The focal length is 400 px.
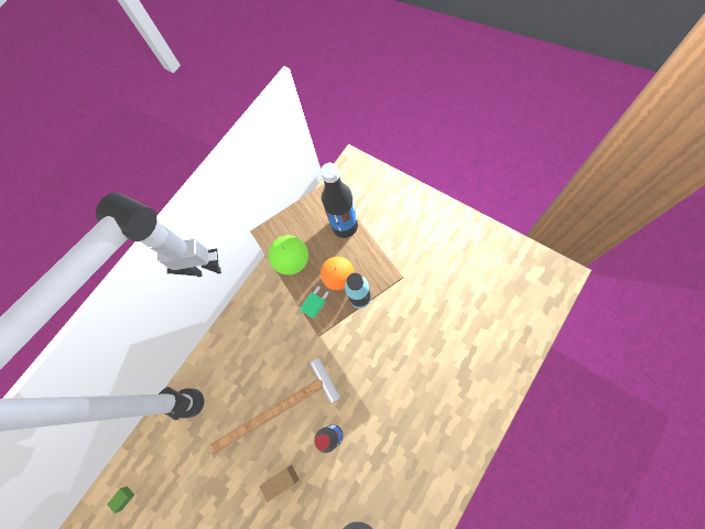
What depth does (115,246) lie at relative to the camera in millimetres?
560

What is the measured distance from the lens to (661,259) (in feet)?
5.392

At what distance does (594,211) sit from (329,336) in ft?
3.078

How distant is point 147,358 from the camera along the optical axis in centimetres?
122.0

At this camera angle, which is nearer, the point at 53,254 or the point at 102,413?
the point at 102,413

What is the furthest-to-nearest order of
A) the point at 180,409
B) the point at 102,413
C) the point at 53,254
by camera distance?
the point at 53,254, the point at 180,409, the point at 102,413

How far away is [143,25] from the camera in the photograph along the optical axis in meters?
1.940

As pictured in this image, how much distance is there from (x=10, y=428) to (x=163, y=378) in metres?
0.870

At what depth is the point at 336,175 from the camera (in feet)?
2.245

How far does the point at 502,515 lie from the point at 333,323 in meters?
1.112

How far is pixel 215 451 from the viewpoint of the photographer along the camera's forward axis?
96.2 centimetres

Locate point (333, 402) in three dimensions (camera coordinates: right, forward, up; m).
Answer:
(-0.047, 0.987, -0.340)

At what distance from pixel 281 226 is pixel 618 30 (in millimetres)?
1932

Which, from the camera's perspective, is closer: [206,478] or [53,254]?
[206,478]

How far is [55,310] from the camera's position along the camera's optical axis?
0.517 meters

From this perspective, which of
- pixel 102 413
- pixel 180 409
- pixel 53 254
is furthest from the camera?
pixel 53 254

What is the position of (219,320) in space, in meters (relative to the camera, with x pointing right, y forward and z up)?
(-0.359, 1.087, -0.151)

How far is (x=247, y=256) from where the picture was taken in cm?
141.9

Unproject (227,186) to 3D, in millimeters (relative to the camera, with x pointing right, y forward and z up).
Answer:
(-349, 1120, 217)

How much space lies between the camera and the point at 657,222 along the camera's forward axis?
1.695 metres

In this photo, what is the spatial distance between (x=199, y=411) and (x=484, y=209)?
1385 mm

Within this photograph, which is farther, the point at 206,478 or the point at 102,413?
the point at 206,478

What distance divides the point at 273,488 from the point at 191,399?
292 mm
